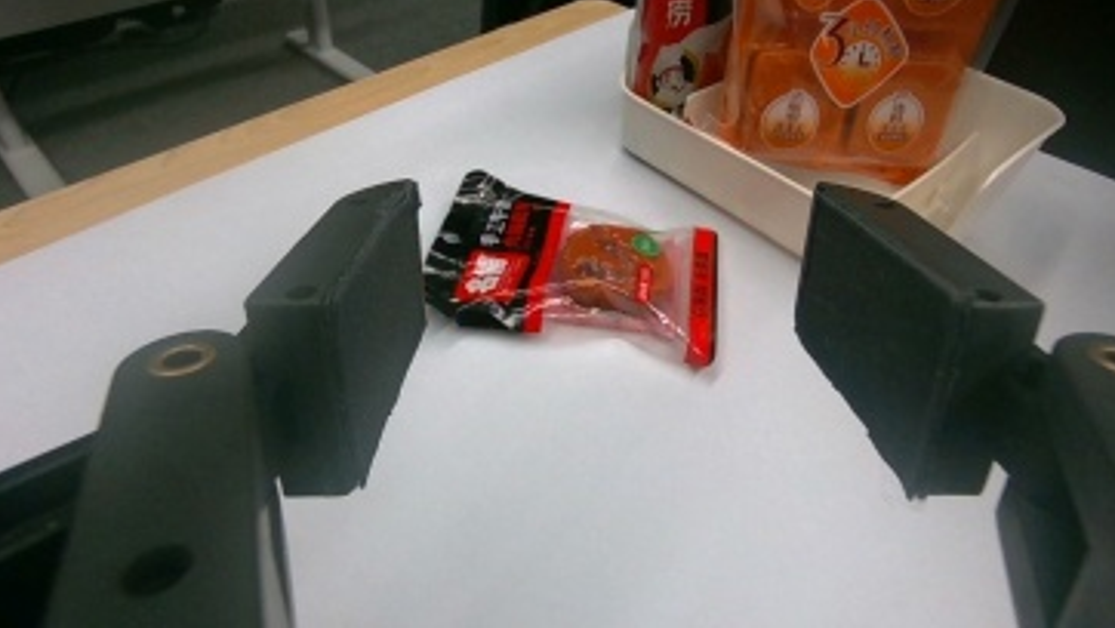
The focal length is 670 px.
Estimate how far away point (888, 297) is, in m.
0.085
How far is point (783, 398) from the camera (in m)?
0.325
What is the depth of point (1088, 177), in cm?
50.8
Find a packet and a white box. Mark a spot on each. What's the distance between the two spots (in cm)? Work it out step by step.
Packet: at (537, 260), depth ≈ 36.0 cm
White box: at (1005, 118), depth ≈ 39.9 cm
Difference in the image plane ≈ 29.2 cm
Depth difference = 39.9 − 36.0 = 3.9 cm
Straight-line distance = √(difference in the image plane² + depth difference²) = √(29.2² + 3.9²) = 29.5 cm
